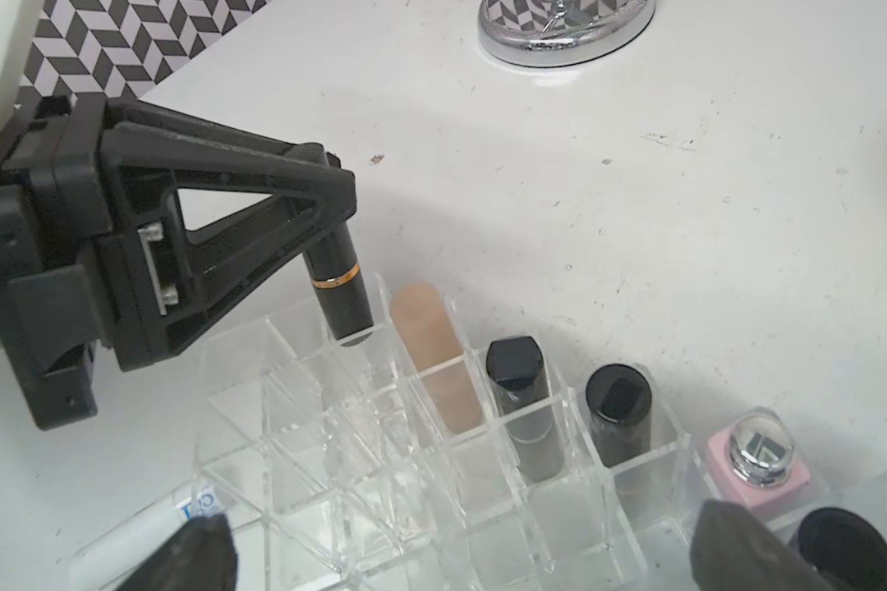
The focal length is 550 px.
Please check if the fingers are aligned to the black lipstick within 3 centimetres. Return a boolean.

False

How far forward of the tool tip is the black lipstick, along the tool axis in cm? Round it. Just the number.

12

